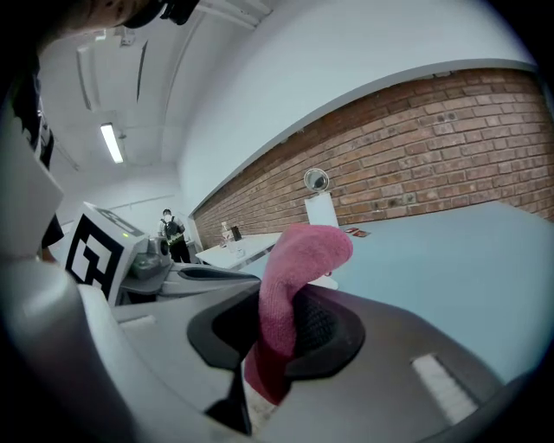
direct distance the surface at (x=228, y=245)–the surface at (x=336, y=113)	42.3 inches
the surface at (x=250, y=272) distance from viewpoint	19.0 inches
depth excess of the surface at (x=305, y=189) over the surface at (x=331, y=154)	7.0 inches
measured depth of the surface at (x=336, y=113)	24.0 inches
